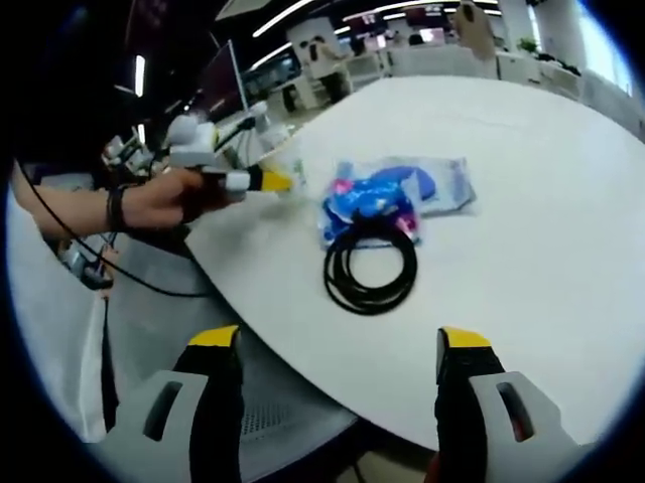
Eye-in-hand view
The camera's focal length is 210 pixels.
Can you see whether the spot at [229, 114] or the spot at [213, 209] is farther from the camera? spot at [229, 114]
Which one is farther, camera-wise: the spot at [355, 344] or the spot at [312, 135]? spot at [312, 135]
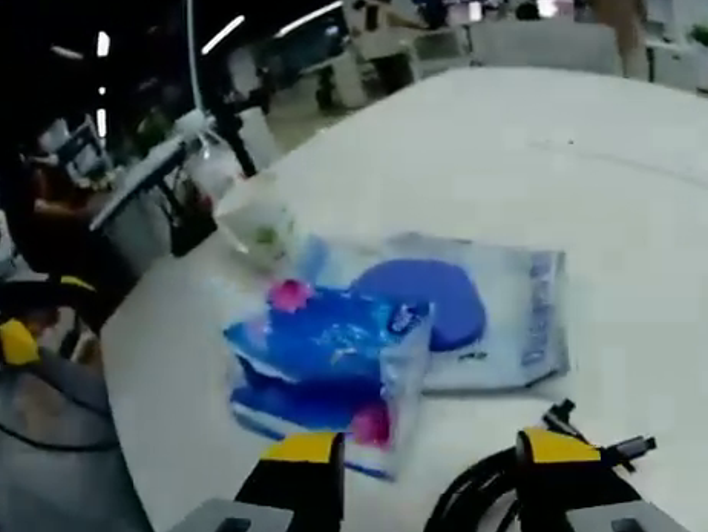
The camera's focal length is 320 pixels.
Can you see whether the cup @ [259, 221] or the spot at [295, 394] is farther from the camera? cup @ [259, 221]
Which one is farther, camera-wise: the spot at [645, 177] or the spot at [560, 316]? spot at [645, 177]
